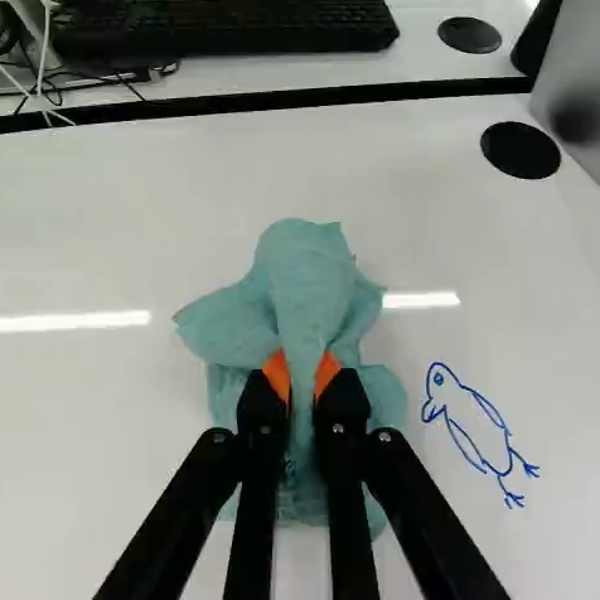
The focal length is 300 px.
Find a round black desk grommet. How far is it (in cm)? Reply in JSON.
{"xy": [521, 149], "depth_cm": 34.1}
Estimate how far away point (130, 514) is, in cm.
21.4
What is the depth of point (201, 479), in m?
0.11
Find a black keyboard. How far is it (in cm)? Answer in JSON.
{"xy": [226, 25], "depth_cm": 37.6}
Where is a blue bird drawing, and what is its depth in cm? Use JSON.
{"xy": [477, 430], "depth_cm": 23.4}
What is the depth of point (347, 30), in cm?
37.9
